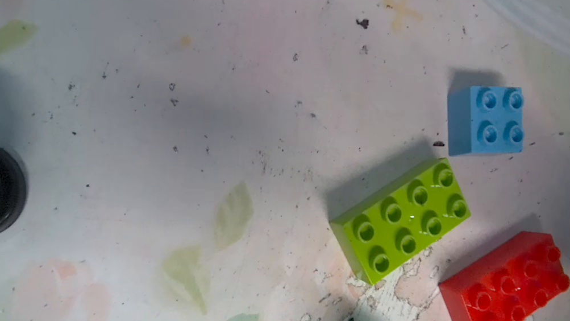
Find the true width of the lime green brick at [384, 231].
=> 0.034 meters
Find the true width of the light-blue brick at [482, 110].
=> 0.037 meters
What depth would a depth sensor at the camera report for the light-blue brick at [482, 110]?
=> 0.195 meters
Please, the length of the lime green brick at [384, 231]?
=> 0.067 meters
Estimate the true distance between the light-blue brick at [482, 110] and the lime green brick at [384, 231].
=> 0.078 meters
